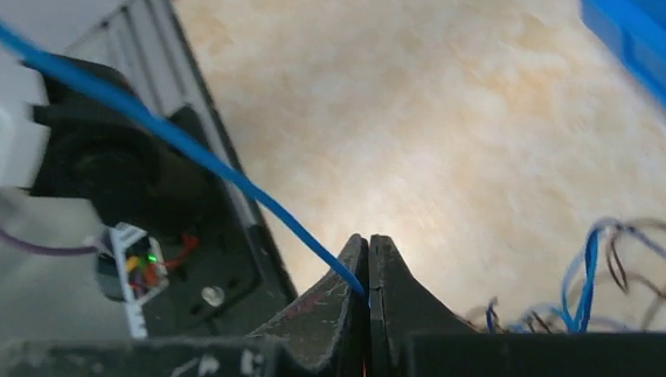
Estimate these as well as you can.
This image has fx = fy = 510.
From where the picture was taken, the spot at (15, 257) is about 51.6 centimetres away.
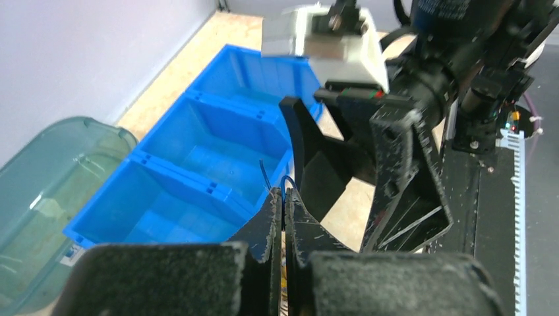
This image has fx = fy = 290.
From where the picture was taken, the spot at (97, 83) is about 64.7 centimetres away.
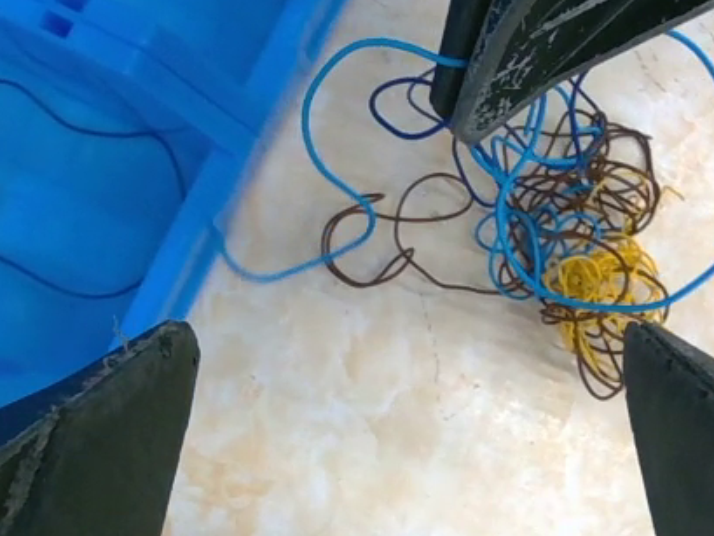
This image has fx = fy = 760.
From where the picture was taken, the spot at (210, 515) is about 36.0 centimetres away.
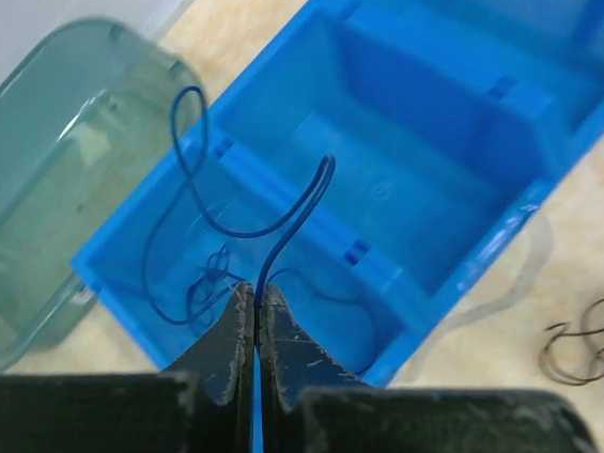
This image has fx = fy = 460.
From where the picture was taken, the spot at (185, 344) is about 37.8 centimetres away.
